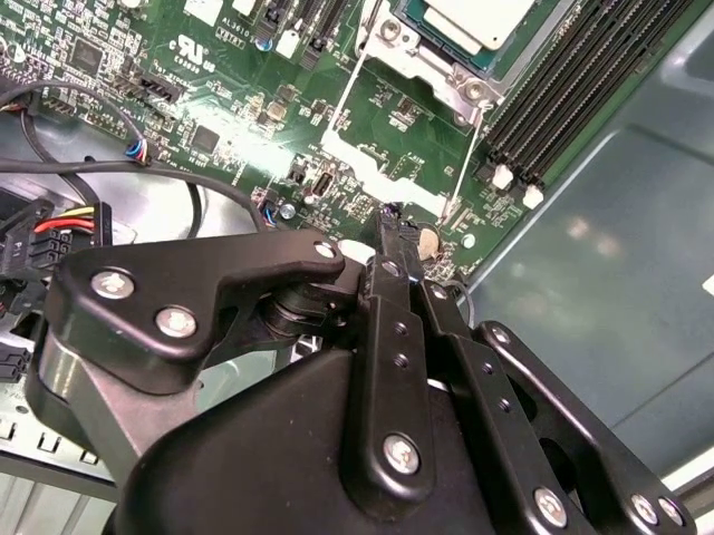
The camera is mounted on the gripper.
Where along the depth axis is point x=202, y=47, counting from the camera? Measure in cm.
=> approx. 19.2cm
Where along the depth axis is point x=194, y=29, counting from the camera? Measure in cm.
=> approx. 18.8cm
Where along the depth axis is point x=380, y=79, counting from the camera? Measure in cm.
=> approx. 20.2cm
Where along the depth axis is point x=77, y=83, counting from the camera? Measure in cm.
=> approx. 19.7cm
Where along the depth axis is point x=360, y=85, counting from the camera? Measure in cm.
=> approx. 20.3cm
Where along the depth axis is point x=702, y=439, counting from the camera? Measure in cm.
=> approx. 11.6cm
